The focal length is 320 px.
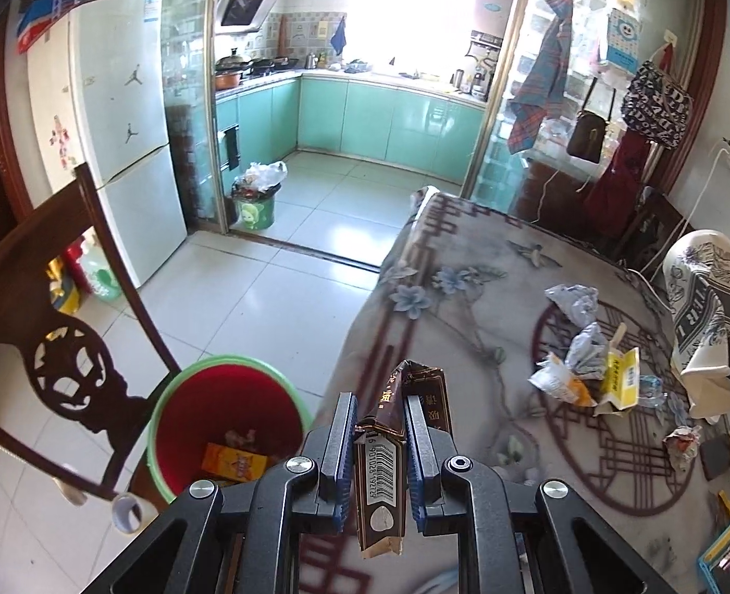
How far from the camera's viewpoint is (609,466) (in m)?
0.287

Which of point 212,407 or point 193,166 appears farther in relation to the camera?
point 193,166

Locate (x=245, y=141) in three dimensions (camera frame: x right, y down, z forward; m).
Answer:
(-0.823, -1.078, 1.911)

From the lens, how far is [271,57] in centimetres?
237.9

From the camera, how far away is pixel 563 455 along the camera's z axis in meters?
0.302

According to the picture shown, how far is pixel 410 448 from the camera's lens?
8.4cm

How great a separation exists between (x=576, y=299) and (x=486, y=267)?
0.170m

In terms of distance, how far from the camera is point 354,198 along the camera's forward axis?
6.955ft

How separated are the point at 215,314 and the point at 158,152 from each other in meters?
0.859

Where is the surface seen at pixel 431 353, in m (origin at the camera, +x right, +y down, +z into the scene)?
(0.084, 0.071, 0.393)

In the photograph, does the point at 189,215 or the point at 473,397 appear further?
the point at 189,215

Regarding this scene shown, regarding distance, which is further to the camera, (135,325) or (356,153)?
(356,153)

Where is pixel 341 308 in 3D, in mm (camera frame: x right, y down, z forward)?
(-106, 50, 1413)

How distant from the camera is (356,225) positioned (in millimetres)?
1887

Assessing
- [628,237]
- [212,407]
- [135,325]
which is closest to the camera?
[212,407]

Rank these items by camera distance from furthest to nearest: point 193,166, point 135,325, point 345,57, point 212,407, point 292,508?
1. point 345,57
2. point 193,166
3. point 135,325
4. point 212,407
5. point 292,508

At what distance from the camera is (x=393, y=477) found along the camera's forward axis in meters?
0.086

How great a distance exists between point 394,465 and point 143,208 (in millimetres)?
1645

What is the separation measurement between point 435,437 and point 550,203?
126.9cm

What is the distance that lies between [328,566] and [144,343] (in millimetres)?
1341

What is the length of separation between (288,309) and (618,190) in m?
1.441

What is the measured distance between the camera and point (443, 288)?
482mm

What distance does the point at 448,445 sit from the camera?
0.085m
